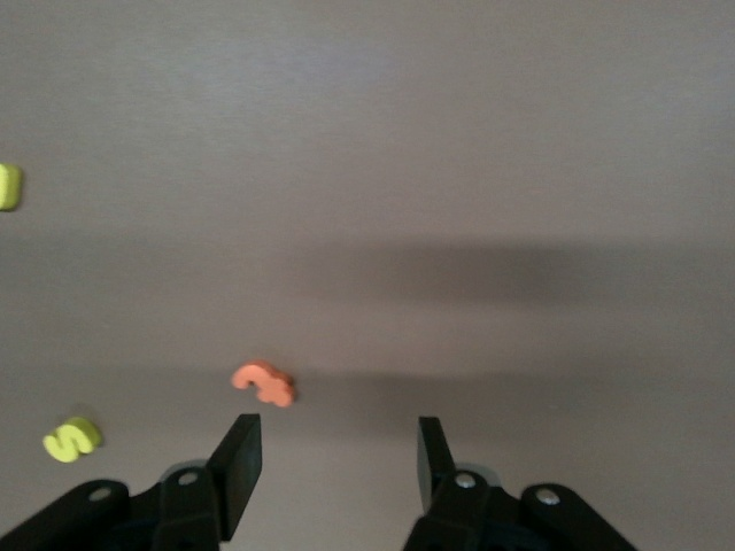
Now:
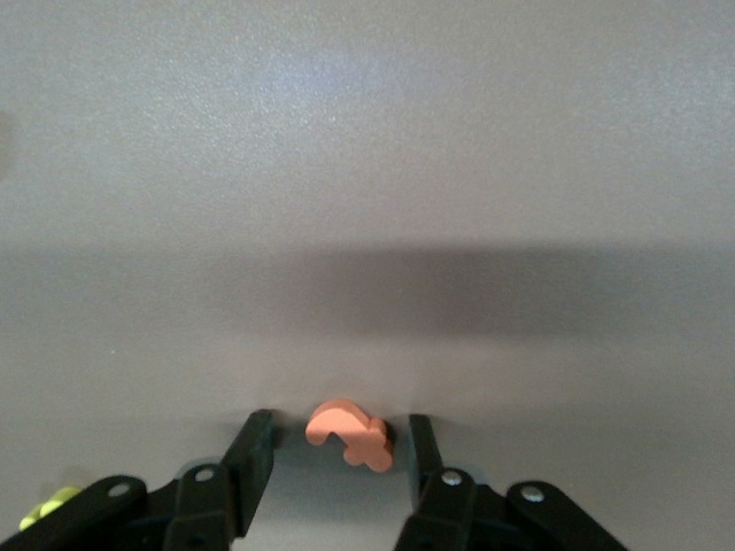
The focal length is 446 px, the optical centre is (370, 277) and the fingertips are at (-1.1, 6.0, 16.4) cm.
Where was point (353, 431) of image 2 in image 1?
[264, 380]
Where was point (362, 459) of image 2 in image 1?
[269, 398]
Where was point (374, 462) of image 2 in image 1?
[277, 399]
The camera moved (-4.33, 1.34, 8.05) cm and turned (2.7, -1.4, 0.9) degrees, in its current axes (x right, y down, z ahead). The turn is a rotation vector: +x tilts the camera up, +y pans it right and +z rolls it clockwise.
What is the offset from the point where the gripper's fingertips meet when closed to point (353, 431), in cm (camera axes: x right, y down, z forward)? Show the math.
Match in image 1: (264, 380)
Lens distortion: small
Corrected for the turn = (264, 380) rotated by (-2.7, 1.4, -0.9) degrees = (276, 403)
Shift in x = 276 − 353 = -77 px
Pixels from centre = 276 − 370 = -94 px
Depth = (focal length × move right − pixels from centre × move ahead) ÷ shift = (446 × (-4.33) − (-94) × 8.05) ÷ (-77) = (-1931.18 − (-756.7)) ÷ (-77) = -1174.48 ÷ (-77) = 15.3 cm
Right of the camera = (x − centre x) × depth ÷ focal length = (353 − 370) × 15.3 ÷ 446 = -0.6 cm
Down from the camera = (y − centre y) × depth ÷ focal length = (431 − 277) × 15.3 ÷ 446 = 5.3 cm
From the fingertips = (right, down, depth) − fingertips = (-0.6, 5.3, 15.3) − (-1.1, 6.0, 16.4) = (0.5, -0.7, -1.1) cm
Between the fingers? yes
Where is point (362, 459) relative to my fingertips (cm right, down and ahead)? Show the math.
Match in image 1: (269, 398)
Lens distortion: small
Corrected for the turn = (269, 398) rotated by (-2.7, 1.4, -0.9) degrees = (281, 422)
Shift in x = 281 − 362 = -81 px
Pixels from centre = 281 − 370 = -89 px
Depth = (focal length × move right − pixels from centre × move ahead) ÷ shift = (446 × (-4.33) − (-89) × 8.05) ÷ (-81) = (-1931.18 − (-716.45)) ÷ (-81) = -1214.73 ÷ (-81) = 15.0 cm
Right of the camera = (x − centre x) × depth ÷ focal length = (362 − 370) × 15.0 ÷ 446 = -0.3 cm
Down from the camera = (y − centre y) × depth ÷ focal length = (459 − 277) × 15.0 ÷ 446 = 6.1 cm
From the fingertips = (right, down, depth) − fingertips = (-0.3, 6.1, 15.0) − (-1.1, 6.0, 16.4) = (0.8, 0.1, -1.4) cm
Between the fingers? yes
